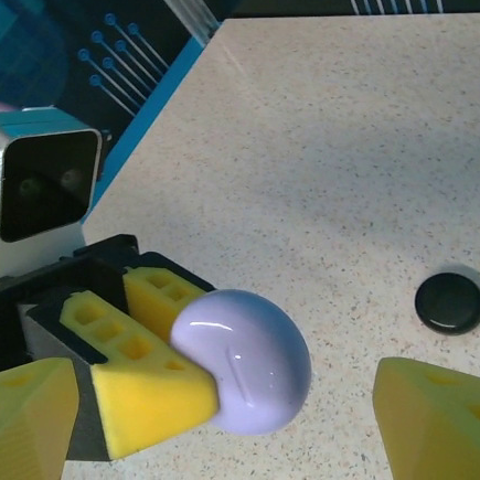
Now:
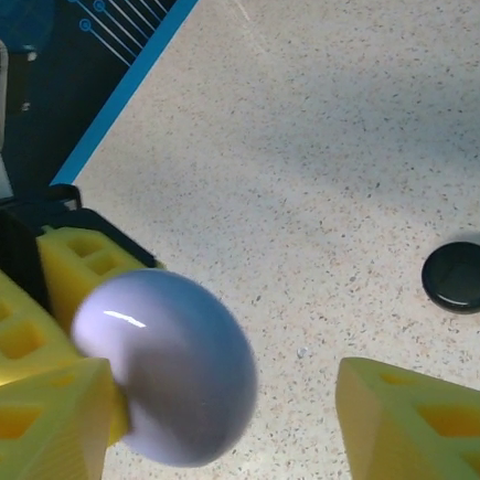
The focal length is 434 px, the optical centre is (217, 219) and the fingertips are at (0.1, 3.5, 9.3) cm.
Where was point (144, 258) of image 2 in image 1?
[206, 287]
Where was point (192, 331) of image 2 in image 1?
[271, 336]
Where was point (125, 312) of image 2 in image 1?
[217, 322]
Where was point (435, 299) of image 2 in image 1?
[427, 324]
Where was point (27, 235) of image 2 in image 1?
[113, 275]
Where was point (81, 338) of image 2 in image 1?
[178, 344]
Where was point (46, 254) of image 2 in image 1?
[131, 288]
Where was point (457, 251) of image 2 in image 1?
[444, 280]
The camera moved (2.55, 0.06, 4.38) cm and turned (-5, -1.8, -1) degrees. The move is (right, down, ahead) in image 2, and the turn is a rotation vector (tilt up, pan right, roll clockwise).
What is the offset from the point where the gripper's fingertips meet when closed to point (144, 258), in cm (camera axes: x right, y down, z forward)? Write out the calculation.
In image 1: (206, 287)
Lens distortion: small
Corrected for the turn = (206, 287) rotated by (5, 1.8, 1) degrees = (219, 249)
Disparity in x = 219 - 144 = 75 px
Pixels from centre = 219 - 217 = 2 px
Depth = (focal length × move right - pixels from centre × move ahead) / disparity = (434 × 2.55 - 2 × 4.38) / 75 = (1106.7 - 8.76) / 75 = 1097.94 / 75 = 14.6 cm
Right of the camera = (x - centre x) × depth / focal length = (144 - 217) × 14.6 / 434 = -2.5 cm
Down from the camera = (y - centre y) × depth / focal length = (258 - 219) × 14.6 / 434 = 1.3 cm
Offset = (right, down, depth) - fingertips = (-2.5, 1.3, 14.6) - (0.1, 3.5, 9.3) = (-2.6, -2.2, 5.3) cm
If I closed now, would that point be between the fingertips? no
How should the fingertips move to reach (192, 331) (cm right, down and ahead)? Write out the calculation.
In image 1: (271, 336)
Lens distortion: small
Corrected for the turn = (271, 336) rotated by (5, 1.8, 1) degrees = (282, 298)
Disparity in x = 282 - 192 = 90 px
Pixels from centre = 282 - 217 = 65 px
Depth = (focal length × move right - pixels from centre × move ahead) / disparity = (434 × 2.55 - 65 × 4.38) / 90 = (1106.7 - 284.7) / 90 = 822 / 90 = 9.1 cm
Right of the camera = (x - centre x) × depth / focal length = (192 - 217) × 9.1 / 434 = -0.5 cm
Down from the camera = (y - centre y) × depth / focal length = (331 - 219) × 9.1 / 434 = 2.3 cm
Offset = (right, down, depth) - fingertips = (-0.5, 2.3, 9.1) - (0.1, 3.5, 9.3) = (-0.6, -1.2, -0.2) cm
If I closed now, would that point be between the fingertips? maybe
